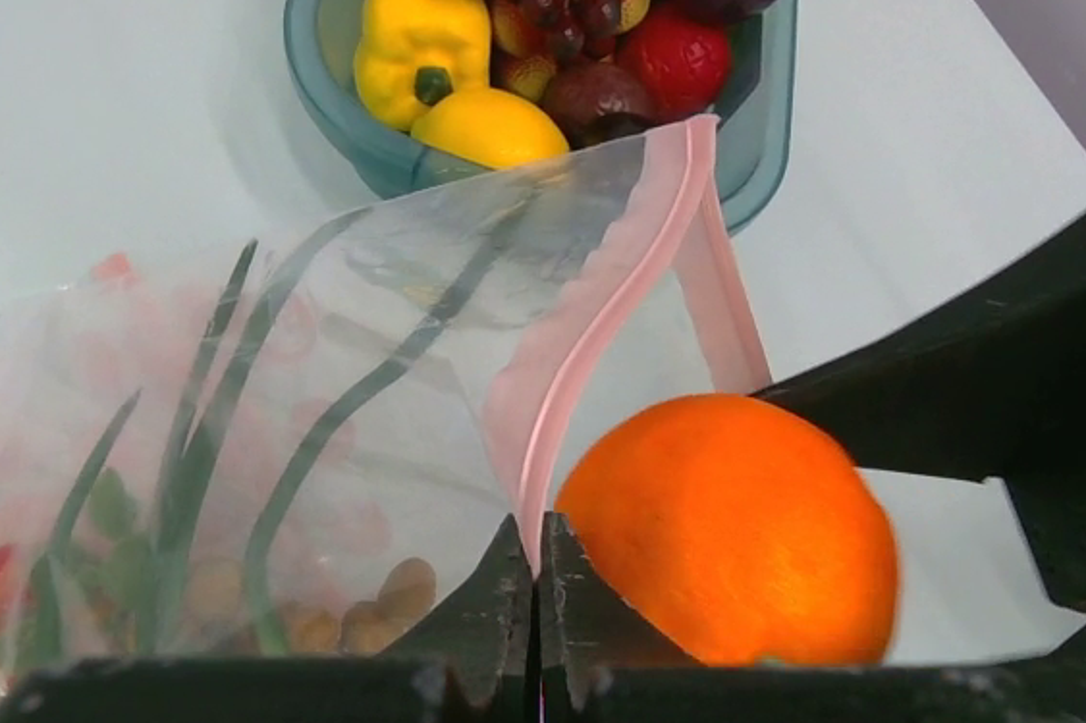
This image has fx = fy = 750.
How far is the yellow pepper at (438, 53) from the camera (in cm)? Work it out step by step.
True span ≈ 6.5 cm
Endpoints: (358, 49), (489, 56)
Span in the image = √((489 - 358)² + (56 - 49)²) = 131 px
Distance from the camera = focal length · true span / span in the image = 750 · 6.5 / 131 = 37.2 cm
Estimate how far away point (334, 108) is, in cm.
32.2
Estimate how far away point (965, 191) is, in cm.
50.6
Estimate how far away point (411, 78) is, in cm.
37.6
